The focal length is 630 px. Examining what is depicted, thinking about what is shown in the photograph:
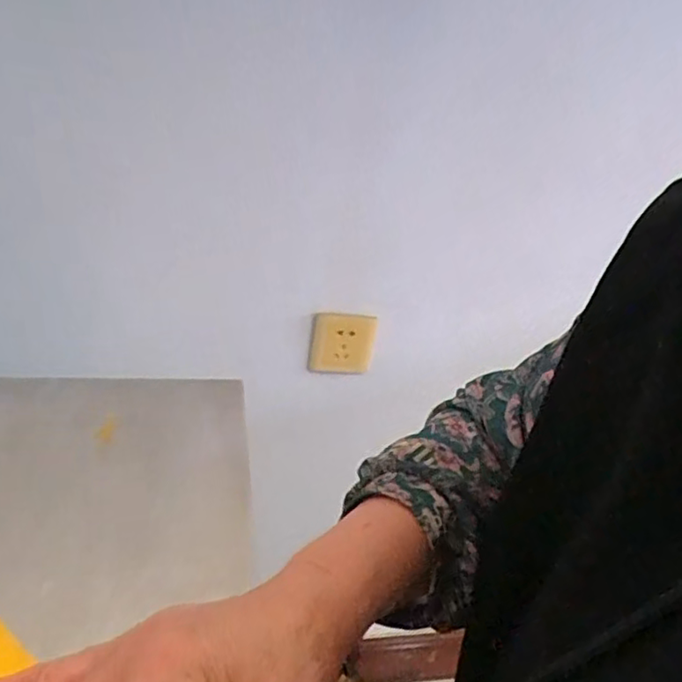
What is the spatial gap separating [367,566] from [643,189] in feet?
2.864

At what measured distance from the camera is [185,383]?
55.3 centimetres

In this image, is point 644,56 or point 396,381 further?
point 396,381

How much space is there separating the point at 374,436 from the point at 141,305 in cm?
43.6

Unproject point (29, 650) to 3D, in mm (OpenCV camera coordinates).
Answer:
(-149, 148, 299)

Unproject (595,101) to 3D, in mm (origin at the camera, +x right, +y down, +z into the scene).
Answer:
(334, -314, 822)

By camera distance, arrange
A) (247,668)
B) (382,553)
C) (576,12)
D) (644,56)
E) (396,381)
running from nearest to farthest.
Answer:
(247,668) → (382,553) → (576,12) → (644,56) → (396,381)

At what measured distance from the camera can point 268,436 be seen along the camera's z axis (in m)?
0.929

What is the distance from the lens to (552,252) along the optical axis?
3.139 ft

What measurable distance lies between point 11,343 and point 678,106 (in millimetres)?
968

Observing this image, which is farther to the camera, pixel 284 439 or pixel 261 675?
pixel 284 439

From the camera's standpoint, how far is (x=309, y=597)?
27.3cm

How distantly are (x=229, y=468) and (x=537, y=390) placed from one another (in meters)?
0.224

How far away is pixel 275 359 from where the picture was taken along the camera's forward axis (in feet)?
2.887

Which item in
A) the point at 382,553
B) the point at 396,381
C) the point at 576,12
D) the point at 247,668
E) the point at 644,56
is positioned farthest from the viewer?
the point at 396,381

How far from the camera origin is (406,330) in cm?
92.1

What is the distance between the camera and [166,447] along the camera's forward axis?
1.545ft

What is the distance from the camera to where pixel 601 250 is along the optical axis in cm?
99.1

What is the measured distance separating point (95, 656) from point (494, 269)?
77.8cm

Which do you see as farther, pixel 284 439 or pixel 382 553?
pixel 284 439

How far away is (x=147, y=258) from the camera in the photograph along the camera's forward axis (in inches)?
26.26

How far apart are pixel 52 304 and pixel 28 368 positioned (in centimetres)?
15.8

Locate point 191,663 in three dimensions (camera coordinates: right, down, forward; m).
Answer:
(-0.056, 0.120, 0.233)
